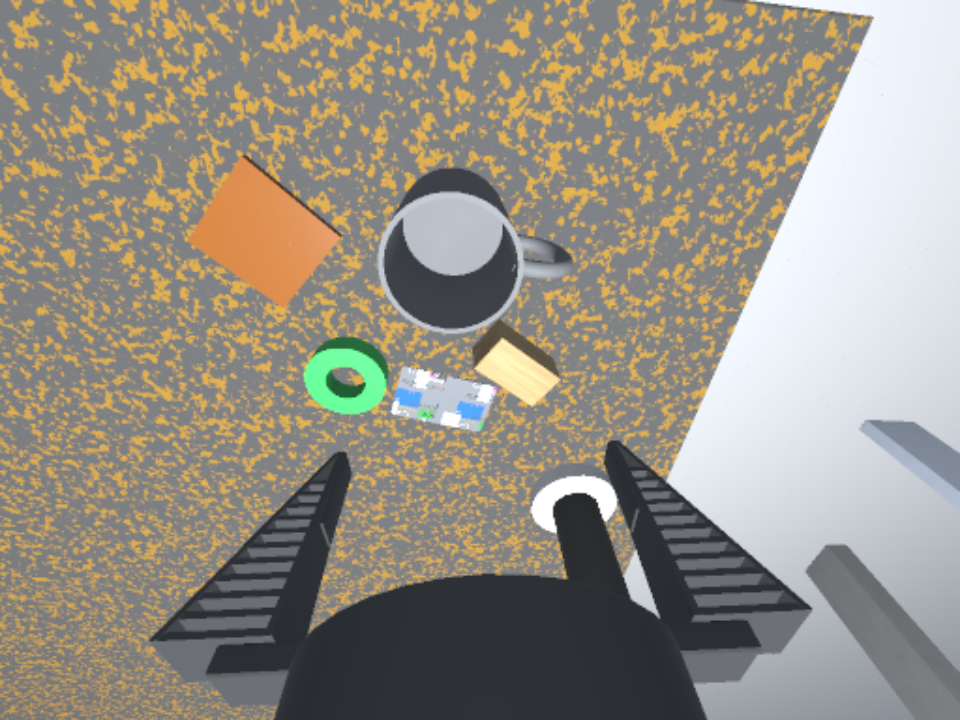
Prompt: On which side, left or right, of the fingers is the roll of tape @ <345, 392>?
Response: left

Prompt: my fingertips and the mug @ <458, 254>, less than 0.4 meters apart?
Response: yes

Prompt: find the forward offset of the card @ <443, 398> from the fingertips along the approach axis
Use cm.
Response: about 20.1 centimeters

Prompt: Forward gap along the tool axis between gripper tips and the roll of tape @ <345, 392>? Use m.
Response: about 0.190 meters

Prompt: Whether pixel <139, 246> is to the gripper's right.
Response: no

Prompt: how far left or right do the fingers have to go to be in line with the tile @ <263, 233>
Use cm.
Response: 14.3 centimeters left

